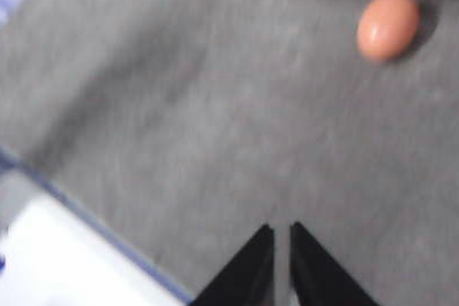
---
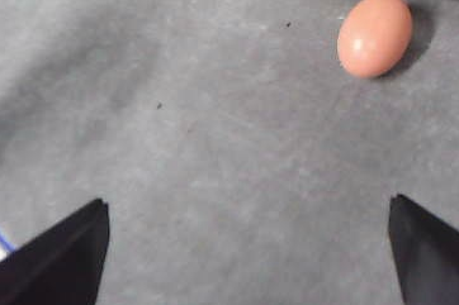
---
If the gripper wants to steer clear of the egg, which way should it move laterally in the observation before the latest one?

left

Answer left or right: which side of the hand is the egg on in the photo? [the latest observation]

right

